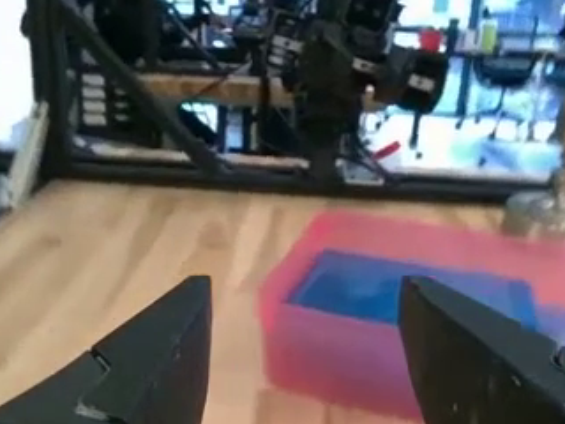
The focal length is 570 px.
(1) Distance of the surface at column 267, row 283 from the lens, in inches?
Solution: 15.5 inches.
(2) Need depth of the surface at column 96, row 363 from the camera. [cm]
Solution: 7.0 centimeters.
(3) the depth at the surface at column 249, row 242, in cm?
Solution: 61.5 centimeters.
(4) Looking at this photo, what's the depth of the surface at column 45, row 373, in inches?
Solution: 15.2 inches.
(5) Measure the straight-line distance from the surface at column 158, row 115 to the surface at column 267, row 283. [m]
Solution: 0.428 meters.
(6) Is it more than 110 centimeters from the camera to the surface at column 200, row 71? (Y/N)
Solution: Y.
